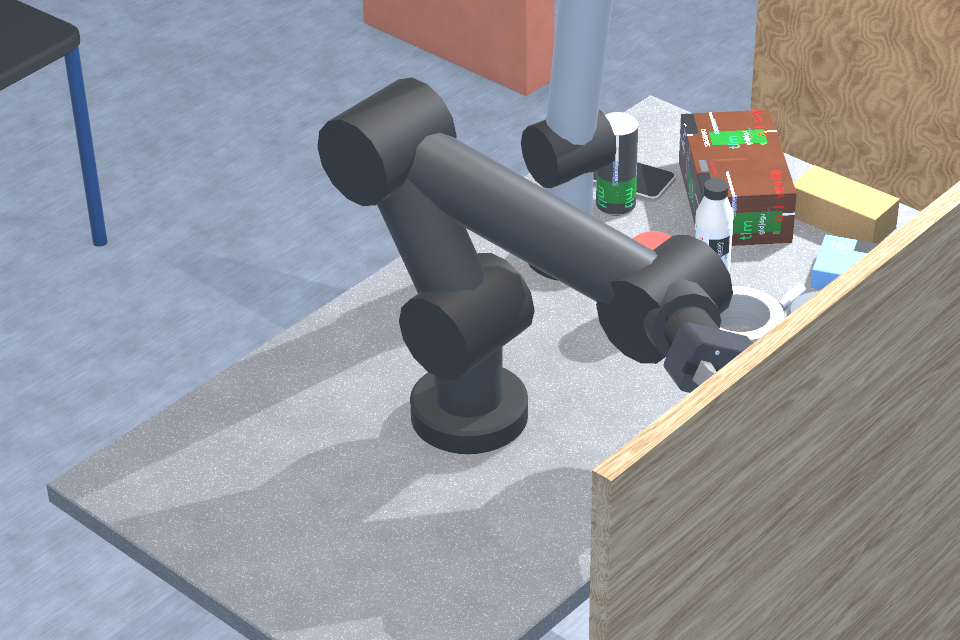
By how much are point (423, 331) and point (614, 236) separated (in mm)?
240

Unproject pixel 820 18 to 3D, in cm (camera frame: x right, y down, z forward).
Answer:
(50.3, -44.5, 320.3)

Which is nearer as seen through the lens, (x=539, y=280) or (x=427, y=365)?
(x=427, y=365)

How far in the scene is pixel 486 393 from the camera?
2.49 m

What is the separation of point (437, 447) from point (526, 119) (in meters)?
2.06

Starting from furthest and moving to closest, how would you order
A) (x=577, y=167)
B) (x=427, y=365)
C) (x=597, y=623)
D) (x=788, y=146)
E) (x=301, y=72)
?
(x=301, y=72) > (x=788, y=146) > (x=577, y=167) > (x=427, y=365) > (x=597, y=623)

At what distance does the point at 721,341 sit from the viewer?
227.4cm

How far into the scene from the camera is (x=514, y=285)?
8.029 feet

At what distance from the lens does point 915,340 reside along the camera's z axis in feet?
6.83

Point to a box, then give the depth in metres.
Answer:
(744,169), 2.824 metres

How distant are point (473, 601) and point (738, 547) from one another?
17.13 inches

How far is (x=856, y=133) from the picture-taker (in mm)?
3261

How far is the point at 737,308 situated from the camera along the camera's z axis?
267.4 cm

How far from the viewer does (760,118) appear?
9.585ft

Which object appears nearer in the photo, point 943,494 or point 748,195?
point 943,494

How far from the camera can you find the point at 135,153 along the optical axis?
4.40 metres

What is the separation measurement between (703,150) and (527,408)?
52.1 cm

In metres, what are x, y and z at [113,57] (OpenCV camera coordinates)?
(-0.795, -0.570, 4.708)
